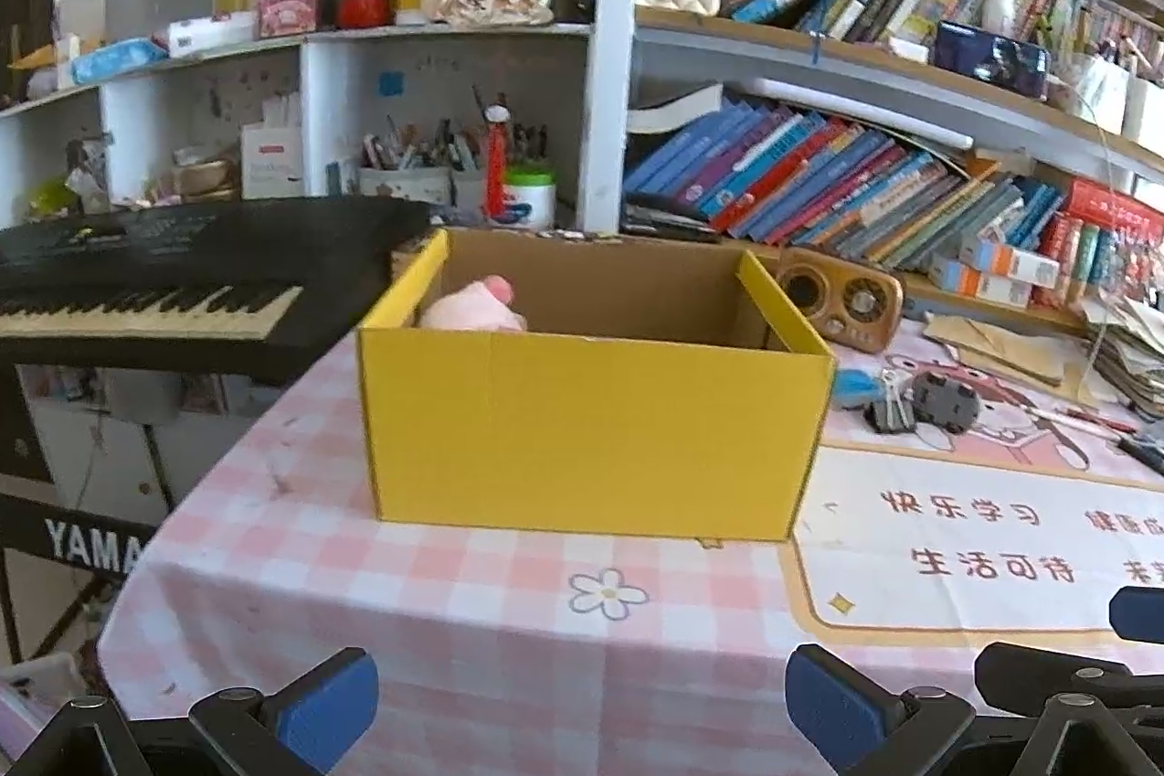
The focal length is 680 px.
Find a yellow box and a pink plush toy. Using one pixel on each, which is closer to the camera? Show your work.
Yellow box: at (650, 405), depth: about 33.5 cm
Pink plush toy: at (482, 305), depth: about 40.6 cm
Comparison: 33.5 < 40.6
Closer: yellow box
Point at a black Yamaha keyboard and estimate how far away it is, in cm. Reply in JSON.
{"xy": [254, 289], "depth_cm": 65.5}
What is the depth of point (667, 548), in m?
0.377
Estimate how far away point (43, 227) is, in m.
0.819
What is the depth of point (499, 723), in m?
0.356
